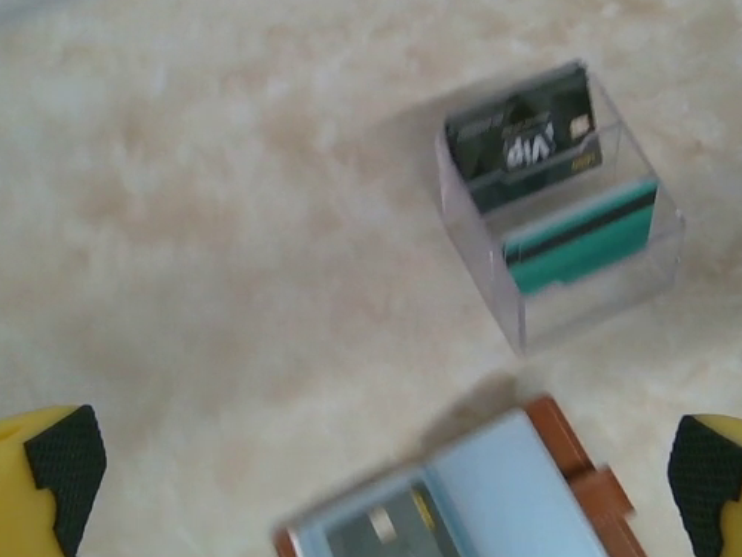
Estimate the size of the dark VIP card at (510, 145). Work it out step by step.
Real size ≈ 8.5 cm
Edges: (457, 168), (592, 110)
Size in pixels = √((592 − 457)² + (168 − 110)²) = 147 px
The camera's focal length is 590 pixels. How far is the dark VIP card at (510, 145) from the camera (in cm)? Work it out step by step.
Distance from the camera = focal length × real size / size in pixels = 590 × 8.5 / 147 = 34.1 cm
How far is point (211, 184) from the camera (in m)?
0.387
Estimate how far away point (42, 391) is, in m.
0.331
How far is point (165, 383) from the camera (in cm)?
32.9
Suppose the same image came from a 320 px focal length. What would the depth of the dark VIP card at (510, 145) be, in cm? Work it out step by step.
Distance from the camera = focal length × real size / size in pixels = 320 × 8.5 / 147 = 18.5 cm
